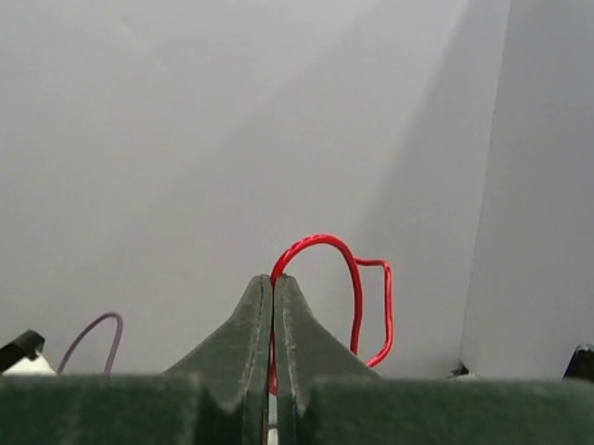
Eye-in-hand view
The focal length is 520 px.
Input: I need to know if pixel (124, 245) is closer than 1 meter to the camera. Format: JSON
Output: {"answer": true}
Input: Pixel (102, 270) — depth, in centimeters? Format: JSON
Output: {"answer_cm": 83.6}
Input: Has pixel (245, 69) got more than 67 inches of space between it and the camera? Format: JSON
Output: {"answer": false}
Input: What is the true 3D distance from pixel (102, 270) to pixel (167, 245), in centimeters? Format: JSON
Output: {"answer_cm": 11.3}
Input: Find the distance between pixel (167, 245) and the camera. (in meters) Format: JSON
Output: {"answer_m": 0.859}
